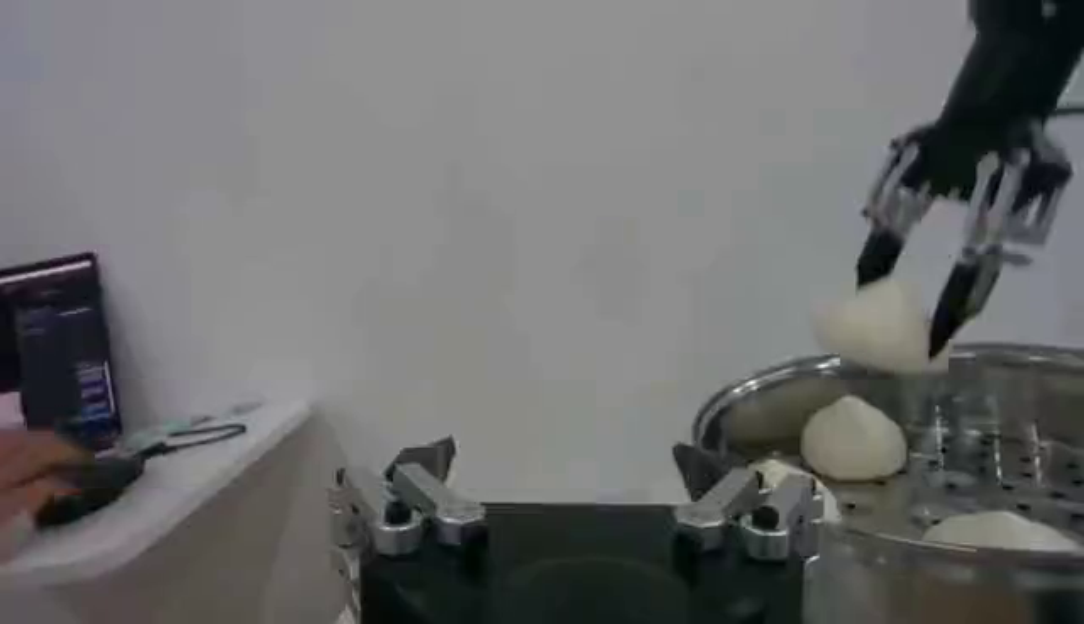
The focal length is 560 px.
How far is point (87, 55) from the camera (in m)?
0.73
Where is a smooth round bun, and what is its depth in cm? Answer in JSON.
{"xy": [852, 438], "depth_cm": 42.1}
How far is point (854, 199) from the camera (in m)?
0.67
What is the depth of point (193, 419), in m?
0.79
